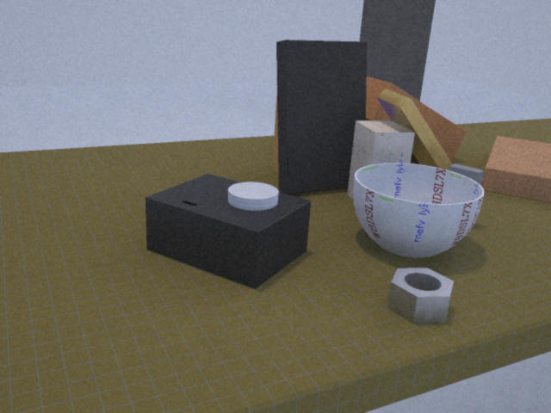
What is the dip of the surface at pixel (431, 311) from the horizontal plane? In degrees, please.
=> 90 deg
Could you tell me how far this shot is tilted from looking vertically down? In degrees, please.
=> 69 deg
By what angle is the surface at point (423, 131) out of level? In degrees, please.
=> 90 deg
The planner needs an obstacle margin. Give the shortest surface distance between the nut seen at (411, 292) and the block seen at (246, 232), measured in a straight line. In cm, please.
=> 8.3 centimetres
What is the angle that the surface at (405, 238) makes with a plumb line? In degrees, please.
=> 24 deg
